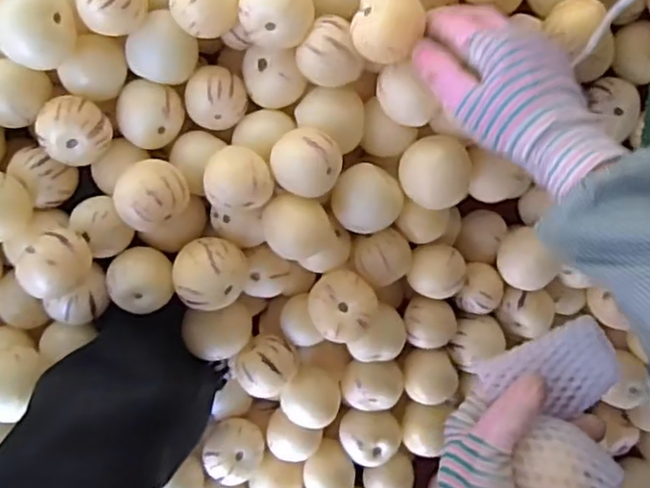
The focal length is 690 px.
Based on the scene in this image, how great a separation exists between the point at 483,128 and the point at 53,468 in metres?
0.325

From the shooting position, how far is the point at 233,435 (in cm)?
61.0

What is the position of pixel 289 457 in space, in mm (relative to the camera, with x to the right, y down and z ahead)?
(-30, 184, 622)

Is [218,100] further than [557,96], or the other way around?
[218,100]

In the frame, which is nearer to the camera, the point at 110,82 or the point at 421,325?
the point at 110,82

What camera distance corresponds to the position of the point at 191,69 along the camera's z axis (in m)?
0.512

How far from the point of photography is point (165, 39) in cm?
49.1

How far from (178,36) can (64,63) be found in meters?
0.082

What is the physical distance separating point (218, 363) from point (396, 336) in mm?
150

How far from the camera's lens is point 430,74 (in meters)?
0.443

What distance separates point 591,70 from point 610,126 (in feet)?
0.164

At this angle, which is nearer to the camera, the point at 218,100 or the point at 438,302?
the point at 218,100

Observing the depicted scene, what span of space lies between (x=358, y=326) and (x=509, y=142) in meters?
0.193

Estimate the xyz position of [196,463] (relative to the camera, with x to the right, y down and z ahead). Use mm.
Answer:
(-110, 187, 616)

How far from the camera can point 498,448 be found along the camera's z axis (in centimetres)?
40.7

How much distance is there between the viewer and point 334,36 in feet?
1.564

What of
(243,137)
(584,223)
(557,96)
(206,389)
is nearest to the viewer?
(584,223)

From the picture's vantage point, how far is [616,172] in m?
0.376

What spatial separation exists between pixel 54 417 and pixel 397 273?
0.885 feet

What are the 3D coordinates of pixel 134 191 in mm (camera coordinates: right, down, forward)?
(-132, -38, 483)

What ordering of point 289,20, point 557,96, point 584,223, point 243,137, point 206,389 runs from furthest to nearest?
1. point 206,389
2. point 243,137
3. point 289,20
4. point 557,96
5. point 584,223

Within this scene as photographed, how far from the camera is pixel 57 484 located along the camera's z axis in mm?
403

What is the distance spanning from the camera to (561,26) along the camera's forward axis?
0.515 m
